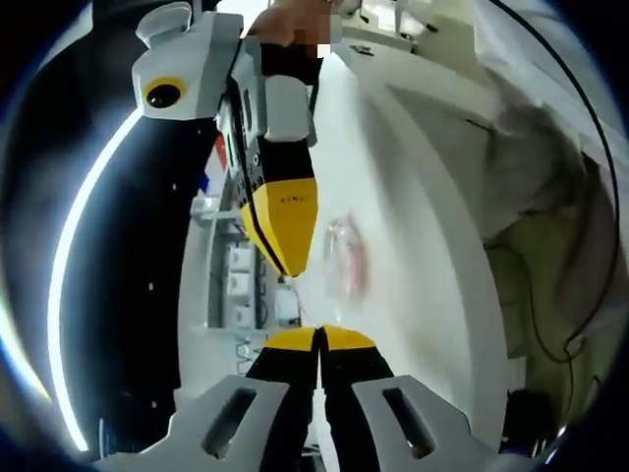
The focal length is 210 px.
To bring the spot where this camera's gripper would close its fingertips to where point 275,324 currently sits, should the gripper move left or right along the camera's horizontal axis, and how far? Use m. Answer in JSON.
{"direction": "left", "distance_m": 0.576}

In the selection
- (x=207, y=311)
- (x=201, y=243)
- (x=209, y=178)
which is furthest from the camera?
(x=209, y=178)

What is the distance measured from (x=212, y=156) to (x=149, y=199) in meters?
2.312

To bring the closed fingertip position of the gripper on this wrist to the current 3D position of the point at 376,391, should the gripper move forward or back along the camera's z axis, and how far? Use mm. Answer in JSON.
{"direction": "back", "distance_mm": 75}

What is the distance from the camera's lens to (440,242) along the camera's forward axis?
89 mm

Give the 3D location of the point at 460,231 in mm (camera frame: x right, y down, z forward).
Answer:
(62, -1, 76)

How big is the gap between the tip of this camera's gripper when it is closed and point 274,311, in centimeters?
284.5

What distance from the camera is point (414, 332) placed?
0.109 m

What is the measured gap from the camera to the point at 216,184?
317.3 cm

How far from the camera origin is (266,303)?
108.58 inches

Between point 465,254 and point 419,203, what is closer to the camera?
point 465,254

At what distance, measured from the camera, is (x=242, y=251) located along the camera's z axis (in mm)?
2402

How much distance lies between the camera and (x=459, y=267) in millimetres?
77

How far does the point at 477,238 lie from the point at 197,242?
366.1 cm

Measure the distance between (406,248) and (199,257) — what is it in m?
3.465

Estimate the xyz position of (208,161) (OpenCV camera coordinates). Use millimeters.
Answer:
(-2476, -1653, 4070)

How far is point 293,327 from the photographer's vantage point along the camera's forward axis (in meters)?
2.465

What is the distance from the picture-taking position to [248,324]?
2167 mm

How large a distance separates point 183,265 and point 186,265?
59 mm

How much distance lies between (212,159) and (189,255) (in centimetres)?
236.0

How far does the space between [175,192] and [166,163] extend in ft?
1.706

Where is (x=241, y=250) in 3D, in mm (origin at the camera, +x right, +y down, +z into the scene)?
(-928, 186, 2403)

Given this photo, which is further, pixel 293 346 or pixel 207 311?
pixel 207 311

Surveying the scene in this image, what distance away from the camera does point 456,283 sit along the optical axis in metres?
0.078

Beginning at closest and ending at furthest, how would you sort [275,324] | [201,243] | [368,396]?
[368,396], [275,324], [201,243]

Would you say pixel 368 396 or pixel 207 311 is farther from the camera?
pixel 207 311

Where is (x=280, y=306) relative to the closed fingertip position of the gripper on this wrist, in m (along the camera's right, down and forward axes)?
(-0.451, 0.812, 2.273)
